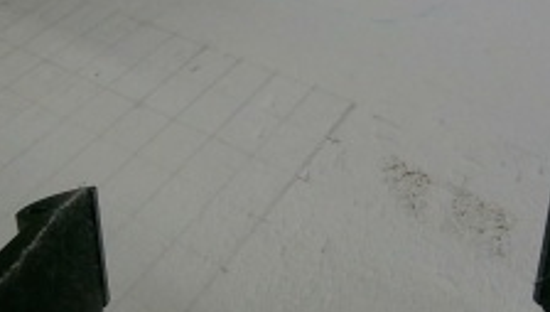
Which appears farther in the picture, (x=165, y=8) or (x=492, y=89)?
(x=165, y=8)

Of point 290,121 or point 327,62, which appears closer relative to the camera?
point 290,121

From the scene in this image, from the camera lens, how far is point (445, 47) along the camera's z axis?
0.835 feet

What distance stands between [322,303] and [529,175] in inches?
3.76

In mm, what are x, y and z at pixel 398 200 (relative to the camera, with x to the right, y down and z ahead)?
(44, 16, 192)

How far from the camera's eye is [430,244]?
178 millimetres

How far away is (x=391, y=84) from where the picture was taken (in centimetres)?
23.7

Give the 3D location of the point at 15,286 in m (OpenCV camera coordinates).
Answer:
(-0.034, 0.017, 0.069)

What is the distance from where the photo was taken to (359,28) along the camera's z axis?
26.7 cm

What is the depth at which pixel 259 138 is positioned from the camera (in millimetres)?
214

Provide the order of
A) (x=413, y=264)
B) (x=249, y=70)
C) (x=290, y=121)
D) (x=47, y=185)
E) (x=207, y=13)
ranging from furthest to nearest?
(x=207, y=13), (x=249, y=70), (x=290, y=121), (x=47, y=185), (x=413, y=264)

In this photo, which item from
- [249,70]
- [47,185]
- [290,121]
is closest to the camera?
[47,185]

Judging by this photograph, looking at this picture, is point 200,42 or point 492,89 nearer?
point 492,89

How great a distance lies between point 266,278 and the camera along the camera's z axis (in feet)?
0.555

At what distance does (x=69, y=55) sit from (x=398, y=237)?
0.568ft

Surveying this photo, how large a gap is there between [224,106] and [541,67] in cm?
14.3

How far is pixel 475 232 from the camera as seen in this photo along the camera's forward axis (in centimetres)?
18.2

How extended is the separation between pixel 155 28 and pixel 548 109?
0.183 metres

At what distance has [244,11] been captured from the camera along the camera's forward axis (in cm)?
27.8

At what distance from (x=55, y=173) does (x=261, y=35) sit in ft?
0.387

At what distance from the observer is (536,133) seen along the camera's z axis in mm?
215

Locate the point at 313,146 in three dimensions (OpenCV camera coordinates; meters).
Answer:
(0.015, -0.004, 0.211)

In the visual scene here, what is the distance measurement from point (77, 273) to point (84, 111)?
150 mm
